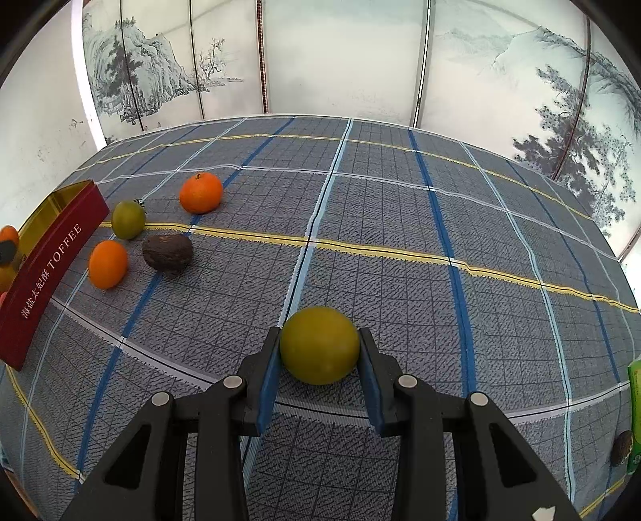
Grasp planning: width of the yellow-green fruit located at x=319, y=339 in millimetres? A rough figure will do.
About 34 mm.

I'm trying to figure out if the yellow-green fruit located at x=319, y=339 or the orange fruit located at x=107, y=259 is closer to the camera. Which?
The yellow-green fruit.

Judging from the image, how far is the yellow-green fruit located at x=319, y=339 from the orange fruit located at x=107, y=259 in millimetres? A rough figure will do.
About 164 mm.

